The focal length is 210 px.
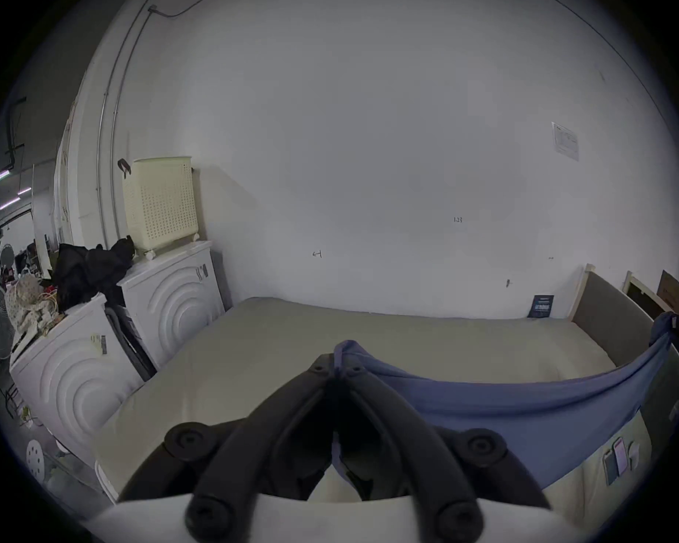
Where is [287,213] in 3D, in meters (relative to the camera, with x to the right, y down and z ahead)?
(-0.251, -0.280, 0.960)

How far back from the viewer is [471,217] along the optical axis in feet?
2.550

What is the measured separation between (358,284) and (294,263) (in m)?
0.337

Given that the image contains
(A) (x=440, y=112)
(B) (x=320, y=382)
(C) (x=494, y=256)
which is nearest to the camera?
(B) (x=320, y=382)

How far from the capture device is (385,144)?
2.458ft

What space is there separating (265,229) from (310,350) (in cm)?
64.2

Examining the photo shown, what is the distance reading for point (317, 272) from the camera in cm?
103.9

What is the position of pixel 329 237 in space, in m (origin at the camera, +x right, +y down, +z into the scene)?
(-0.046, -0.155, 0.959)

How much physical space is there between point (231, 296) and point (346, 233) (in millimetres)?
879

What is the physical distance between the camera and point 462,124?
0.635 meters

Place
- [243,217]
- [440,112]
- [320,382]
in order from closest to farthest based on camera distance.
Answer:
1. [320,382]
2. [440,112]
3. [243,217]

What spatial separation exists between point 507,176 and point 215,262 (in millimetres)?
1656

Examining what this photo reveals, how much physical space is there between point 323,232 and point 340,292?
1.020 feet

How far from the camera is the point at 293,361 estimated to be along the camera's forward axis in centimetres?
68.6

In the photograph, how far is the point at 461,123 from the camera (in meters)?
0.635

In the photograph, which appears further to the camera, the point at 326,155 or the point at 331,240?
the point at 331,240

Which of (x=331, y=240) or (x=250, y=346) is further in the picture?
(x=331, y=240)

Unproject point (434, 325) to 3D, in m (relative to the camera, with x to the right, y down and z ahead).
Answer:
(0.433, 0.246, 0.872)

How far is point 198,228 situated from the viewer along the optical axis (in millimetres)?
1025

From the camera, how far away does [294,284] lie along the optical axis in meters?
1.093

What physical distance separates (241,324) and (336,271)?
1.707 feet

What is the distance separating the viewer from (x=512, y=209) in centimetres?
71.0

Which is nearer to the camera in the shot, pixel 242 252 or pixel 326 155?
pixel 326 155
